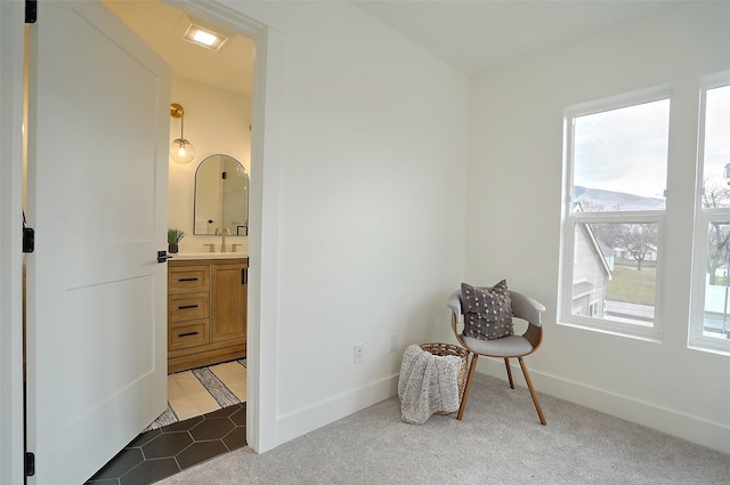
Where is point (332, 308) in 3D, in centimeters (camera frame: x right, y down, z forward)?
(-19, 39, 201)

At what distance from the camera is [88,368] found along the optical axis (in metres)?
1.47

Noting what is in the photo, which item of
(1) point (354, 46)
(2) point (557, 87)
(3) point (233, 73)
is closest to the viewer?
(1) point (354, 46)

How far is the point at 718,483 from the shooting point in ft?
5.10

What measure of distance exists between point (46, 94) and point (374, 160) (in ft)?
5.12

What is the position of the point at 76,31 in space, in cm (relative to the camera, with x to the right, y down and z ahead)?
(-118, -86, 140)

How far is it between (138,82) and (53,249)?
38.3 inches

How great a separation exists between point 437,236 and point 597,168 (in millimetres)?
1191

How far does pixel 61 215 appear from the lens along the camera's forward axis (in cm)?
132

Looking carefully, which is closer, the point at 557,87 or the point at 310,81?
the point at 310,81

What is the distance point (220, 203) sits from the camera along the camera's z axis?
133 inches

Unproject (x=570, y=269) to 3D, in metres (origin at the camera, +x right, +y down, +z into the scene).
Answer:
(1.47, 0.20, 2.44)

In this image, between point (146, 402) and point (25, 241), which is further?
point (146, 402)

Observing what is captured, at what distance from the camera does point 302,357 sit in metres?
1.88

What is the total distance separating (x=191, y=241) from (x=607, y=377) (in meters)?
3.50

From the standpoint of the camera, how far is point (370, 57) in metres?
2.14

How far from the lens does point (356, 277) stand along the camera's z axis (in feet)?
6.98

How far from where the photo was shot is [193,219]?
3252 mm

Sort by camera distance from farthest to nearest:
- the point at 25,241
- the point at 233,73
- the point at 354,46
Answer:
1. the point at 233,73
2. the point at 354,46
3. the point at 25,241

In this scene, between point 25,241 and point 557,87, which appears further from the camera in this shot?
point 557,87

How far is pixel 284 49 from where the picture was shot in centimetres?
173

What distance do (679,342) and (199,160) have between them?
12.7ft

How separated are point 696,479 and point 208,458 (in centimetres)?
230
